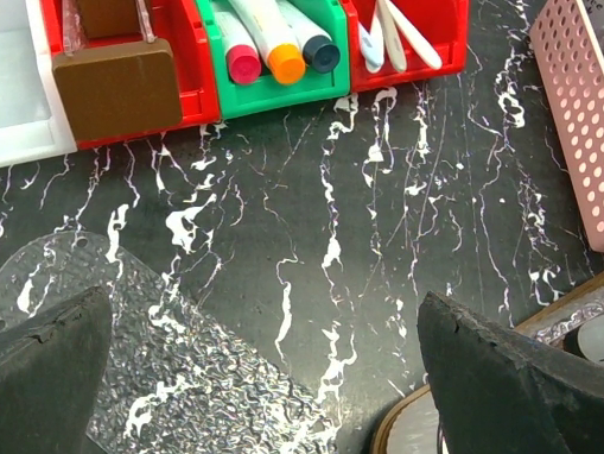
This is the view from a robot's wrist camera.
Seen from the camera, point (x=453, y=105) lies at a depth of 52 cm.
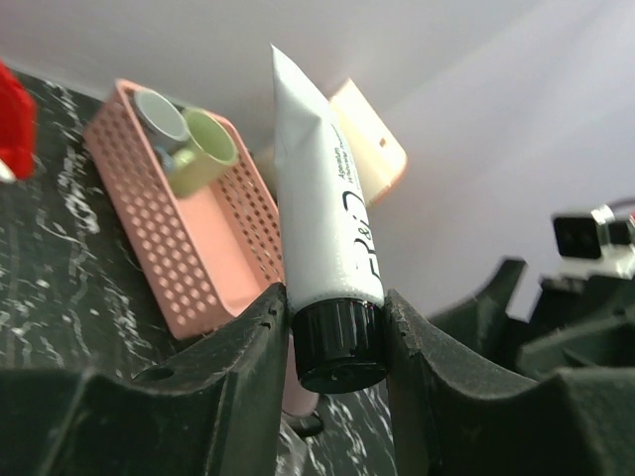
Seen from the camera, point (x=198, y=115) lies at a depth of 57 cm.
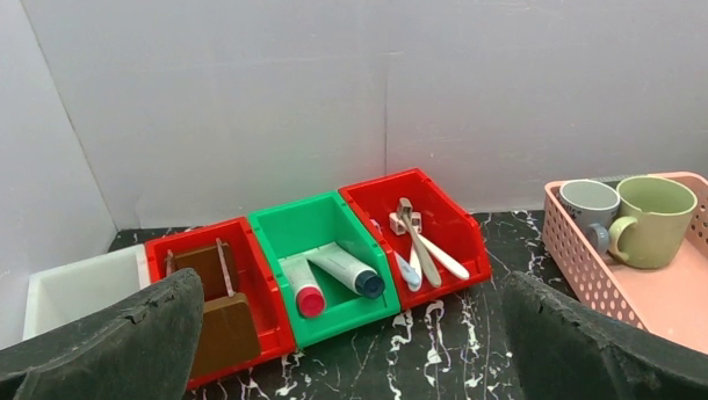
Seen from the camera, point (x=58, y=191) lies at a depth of 61 cm.
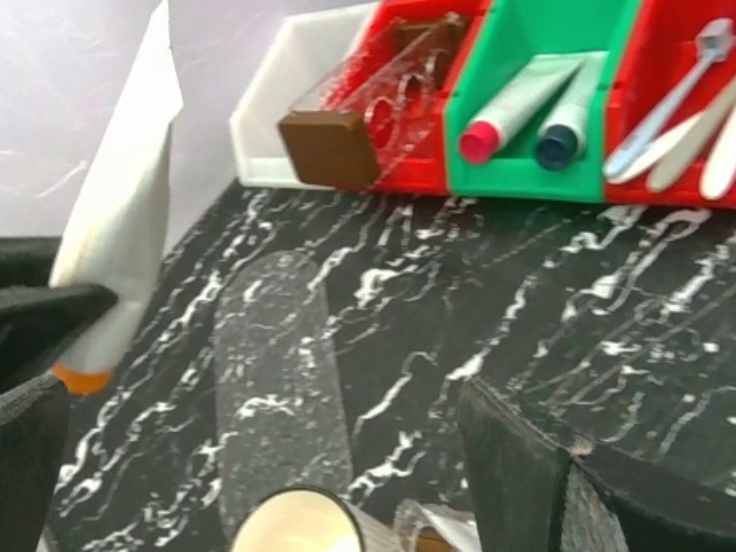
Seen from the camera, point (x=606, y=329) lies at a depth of 48 cm.
